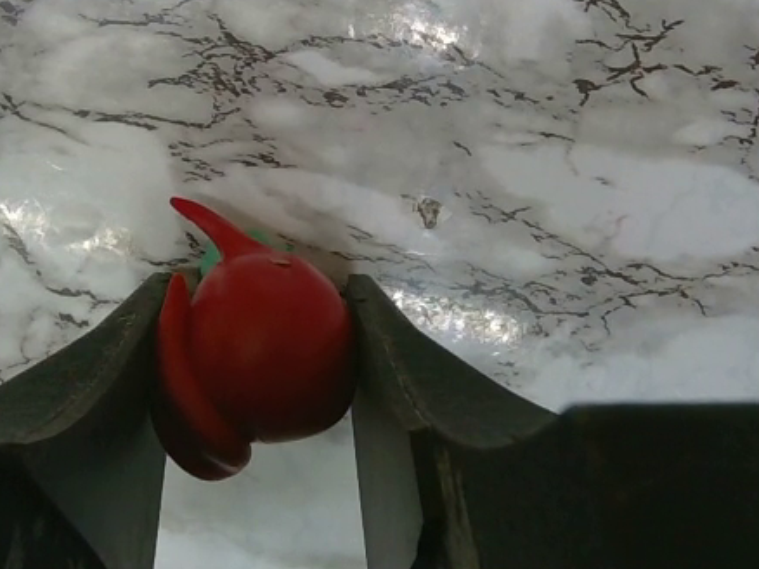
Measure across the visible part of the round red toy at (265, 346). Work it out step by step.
Actual size ≈ 3.4 cm
Endpoints: (157, 335), (354, 356)
Size in pixels = sqrt((354 - 157)^2 + (356 - 335)^2) = 198 px
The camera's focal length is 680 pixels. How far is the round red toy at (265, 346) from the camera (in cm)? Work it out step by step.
Distance = focal length * actual size / size in pixels = 680 * 3.4 / 198 = 11.7 cm
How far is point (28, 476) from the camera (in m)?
0.061
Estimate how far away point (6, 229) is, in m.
0.149
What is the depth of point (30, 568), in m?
0.064
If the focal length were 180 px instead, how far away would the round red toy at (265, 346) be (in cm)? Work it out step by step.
Distance = focal length * actual size / size in pixels = 180 * 3.4 / 198 = 3.1 cm
